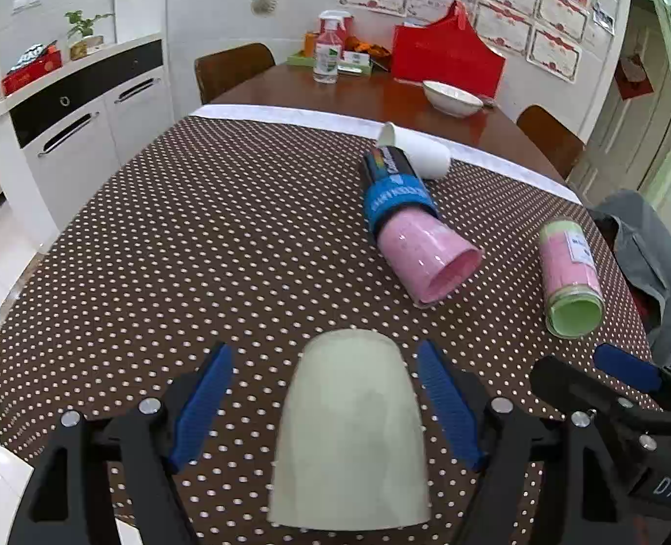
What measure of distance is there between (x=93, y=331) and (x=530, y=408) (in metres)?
0.380

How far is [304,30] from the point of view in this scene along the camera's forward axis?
95.8 centimetres

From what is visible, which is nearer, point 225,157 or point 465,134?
point 225,157

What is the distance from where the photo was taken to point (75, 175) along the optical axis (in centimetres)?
77.3

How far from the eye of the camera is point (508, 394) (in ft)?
0.680

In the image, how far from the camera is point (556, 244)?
268 millimetres

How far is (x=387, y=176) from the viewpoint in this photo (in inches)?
10.86

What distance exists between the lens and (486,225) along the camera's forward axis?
35.0 centimetres

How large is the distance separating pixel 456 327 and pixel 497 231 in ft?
0.571

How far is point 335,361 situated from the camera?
0.487 ft

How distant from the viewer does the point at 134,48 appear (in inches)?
31.69

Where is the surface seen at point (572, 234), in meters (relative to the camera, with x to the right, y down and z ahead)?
(0.268, -0.041, 0.259)

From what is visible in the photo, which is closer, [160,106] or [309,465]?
[309,465]

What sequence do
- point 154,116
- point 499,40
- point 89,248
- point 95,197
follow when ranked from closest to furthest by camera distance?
point 89,248 → point 95,197 → point 499,40 → point 154,116

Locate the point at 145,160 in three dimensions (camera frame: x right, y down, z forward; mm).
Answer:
(-280, -166, 357)

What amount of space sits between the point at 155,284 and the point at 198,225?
0.264ft

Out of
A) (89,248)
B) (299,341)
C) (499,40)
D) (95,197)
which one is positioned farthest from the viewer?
(499,40)

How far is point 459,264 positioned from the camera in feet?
0.824

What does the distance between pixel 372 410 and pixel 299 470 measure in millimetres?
43

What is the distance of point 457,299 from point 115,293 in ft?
1.044

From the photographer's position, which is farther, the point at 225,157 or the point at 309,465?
the point at 225,157

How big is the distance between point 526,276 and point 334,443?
0.297 m

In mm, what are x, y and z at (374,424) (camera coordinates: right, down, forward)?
(18, 68, 121)
